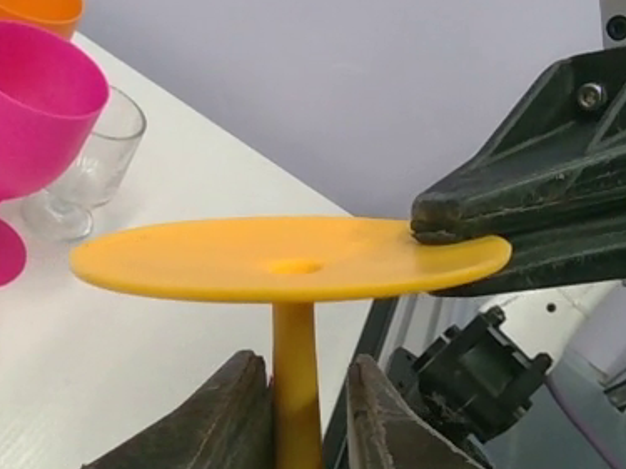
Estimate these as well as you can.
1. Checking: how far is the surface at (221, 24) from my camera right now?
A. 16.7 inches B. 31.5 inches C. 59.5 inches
B
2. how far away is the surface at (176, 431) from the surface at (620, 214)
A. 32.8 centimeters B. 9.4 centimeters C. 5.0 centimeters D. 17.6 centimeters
B
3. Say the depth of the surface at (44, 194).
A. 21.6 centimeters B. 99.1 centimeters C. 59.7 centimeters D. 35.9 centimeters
C
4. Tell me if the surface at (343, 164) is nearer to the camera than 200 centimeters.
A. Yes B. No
A
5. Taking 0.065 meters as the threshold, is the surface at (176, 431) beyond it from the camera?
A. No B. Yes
B
